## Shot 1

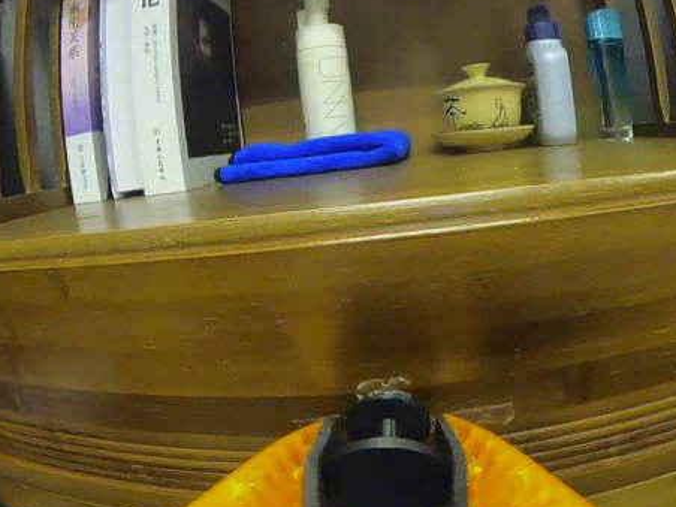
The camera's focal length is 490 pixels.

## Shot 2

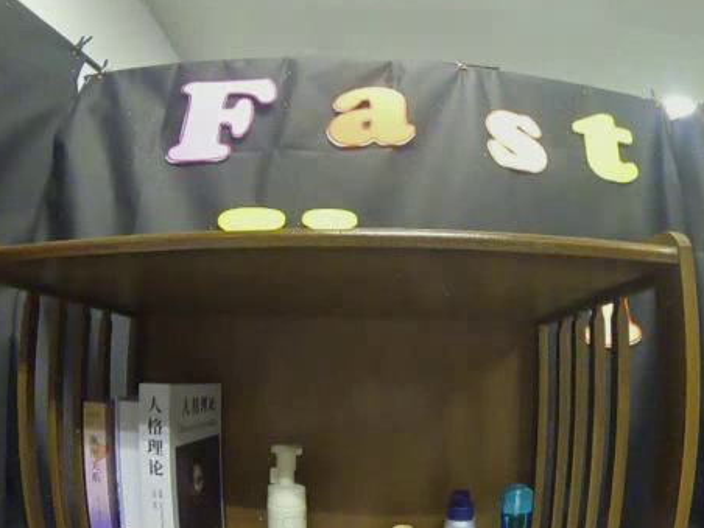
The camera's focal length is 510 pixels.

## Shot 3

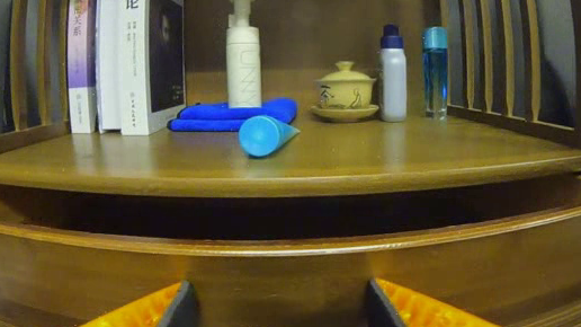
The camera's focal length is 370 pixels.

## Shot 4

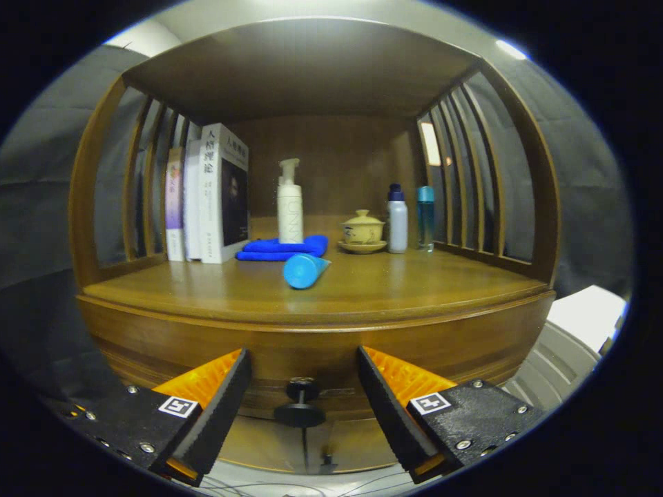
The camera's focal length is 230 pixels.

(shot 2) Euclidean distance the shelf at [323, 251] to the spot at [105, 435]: 14 inches.
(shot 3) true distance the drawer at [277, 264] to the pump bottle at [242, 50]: 14 inches.
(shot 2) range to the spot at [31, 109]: 44 inches.
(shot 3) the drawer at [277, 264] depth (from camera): 6 inches.
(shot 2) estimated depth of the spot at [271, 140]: 51 inches.
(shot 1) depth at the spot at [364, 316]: 6 inches.
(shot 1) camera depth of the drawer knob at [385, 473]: 5 inches.
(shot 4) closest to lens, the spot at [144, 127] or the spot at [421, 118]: The spot at [144, 127].
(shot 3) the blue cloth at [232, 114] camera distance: 16 inches.
